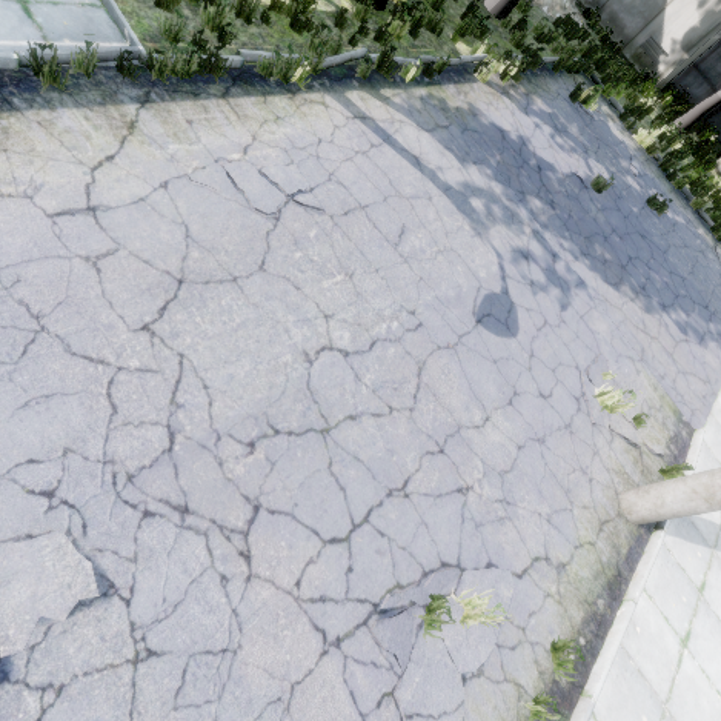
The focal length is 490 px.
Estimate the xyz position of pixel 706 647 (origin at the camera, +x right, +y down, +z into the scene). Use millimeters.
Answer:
(4640, 3889, 6932)

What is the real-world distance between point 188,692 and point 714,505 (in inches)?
253

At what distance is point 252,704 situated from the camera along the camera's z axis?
3716 mm

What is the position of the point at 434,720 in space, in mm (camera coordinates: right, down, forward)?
(640, 3196, 4377)

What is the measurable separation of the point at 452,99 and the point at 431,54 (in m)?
1.29

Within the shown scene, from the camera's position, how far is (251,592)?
4061mm

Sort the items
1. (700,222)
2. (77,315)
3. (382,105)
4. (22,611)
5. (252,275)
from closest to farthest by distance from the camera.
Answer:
(22,611)
(77,315)
(252,275)
(382,105)
(700,222)

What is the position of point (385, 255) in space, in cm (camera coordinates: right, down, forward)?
(32, -146, 694)

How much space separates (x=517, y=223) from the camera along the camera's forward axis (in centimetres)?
940

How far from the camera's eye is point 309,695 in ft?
13.0

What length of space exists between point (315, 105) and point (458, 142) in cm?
322

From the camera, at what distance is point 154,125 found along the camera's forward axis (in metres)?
5.72

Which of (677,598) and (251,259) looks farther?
(677,598)

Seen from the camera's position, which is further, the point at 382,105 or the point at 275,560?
the point at 382,105

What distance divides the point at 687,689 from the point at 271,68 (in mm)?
10002

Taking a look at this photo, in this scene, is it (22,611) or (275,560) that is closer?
(22,611)

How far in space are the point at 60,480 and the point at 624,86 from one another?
20989 millimetres

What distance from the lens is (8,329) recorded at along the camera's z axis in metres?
3.90

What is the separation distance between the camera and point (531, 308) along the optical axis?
8.36 metres

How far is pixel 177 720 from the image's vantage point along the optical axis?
3415mm

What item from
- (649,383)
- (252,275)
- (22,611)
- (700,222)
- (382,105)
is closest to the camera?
(22,611)

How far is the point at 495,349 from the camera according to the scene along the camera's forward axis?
735 cm

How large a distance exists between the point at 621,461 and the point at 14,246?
8.34 meters
